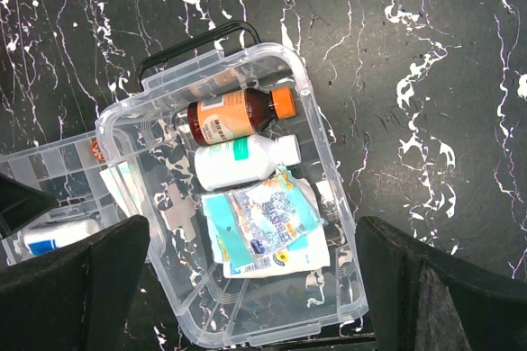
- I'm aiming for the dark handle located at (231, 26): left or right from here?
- Left, that's it.
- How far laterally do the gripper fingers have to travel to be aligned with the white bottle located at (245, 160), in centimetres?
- From here, 1.3 centimetres to the left.
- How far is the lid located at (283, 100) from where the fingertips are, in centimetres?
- Something like 19.9 centimetres.
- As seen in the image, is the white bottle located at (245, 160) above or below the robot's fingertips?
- The white bottle located at (245, 160) appears above the robot's fingertips in the image.
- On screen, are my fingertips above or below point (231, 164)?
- The fingertips appear below point (231, 164) in the camera image.
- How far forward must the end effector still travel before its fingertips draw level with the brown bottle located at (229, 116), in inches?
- It's 6.8 inches.
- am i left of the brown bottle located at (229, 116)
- No
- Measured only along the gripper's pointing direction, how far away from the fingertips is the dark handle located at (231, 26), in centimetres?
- The dark handle located at (231, 26): 26.1 centimetres.
